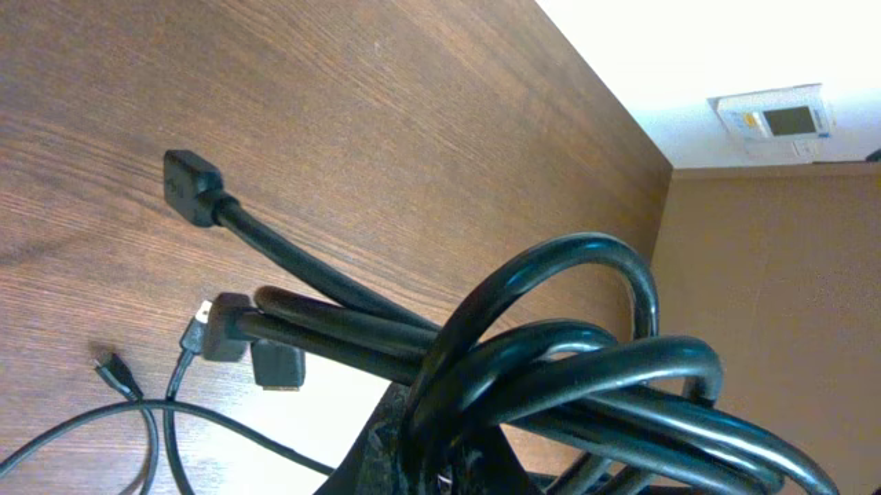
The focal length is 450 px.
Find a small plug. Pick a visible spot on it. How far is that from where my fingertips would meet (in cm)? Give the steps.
Where the fingertips would meet: pixel (436, 406), depth ≈ 9.5 cm
Small plug: pixel (112, 369), depth ≈ 31.6 cm
Forward = object depth - fingertip depth = 31.6 - 9.5 = 22.1 cm
Right of the fingertips ≈ -23.4 cm
Down from the fingertips ≈ 5.3 cm
Straight-line distance = sqrt(forward^2 + right^2 + down^2) = sqrt(22.1^2 + (-23.4)^2 + 5.3^2) = 32.6 cm
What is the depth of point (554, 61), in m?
0.62
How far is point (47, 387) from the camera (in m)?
0.30
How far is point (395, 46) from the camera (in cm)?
45.1
